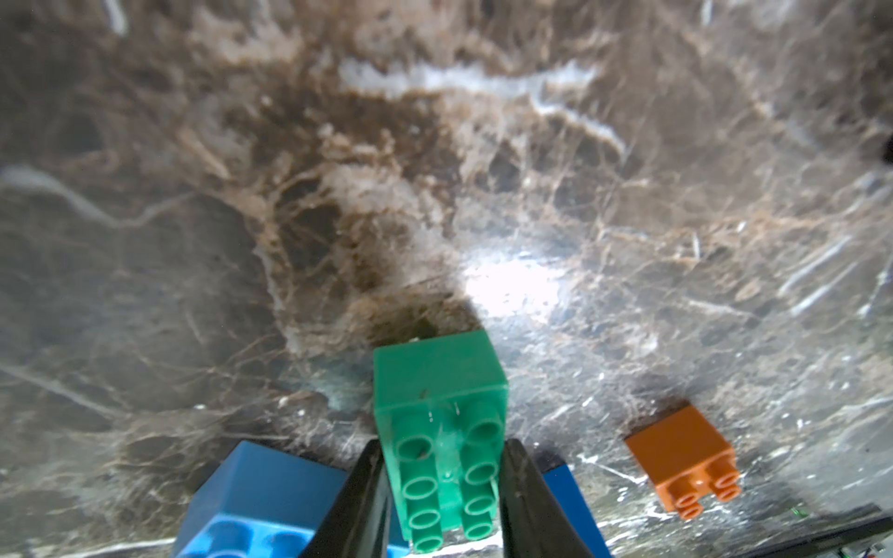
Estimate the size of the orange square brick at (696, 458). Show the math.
Real span ~ 3.1 cm
Endpoints: (654, 484), (726, 440)
Span in the image = sqrt((726 - 654)**2 + (484 - 440)**2) = 84 px
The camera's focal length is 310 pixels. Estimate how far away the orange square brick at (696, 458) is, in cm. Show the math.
Depth = focal length * real span / span in the image = 310 * 3.1 / 84 = 11.4 cm
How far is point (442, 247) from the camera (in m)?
0.073
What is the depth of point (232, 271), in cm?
6.7
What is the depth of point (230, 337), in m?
0.074
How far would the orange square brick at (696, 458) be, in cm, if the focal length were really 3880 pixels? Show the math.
Depth = focal length * real span / span in the image = 3880 * 3.1 / 84 = 143.2 cm
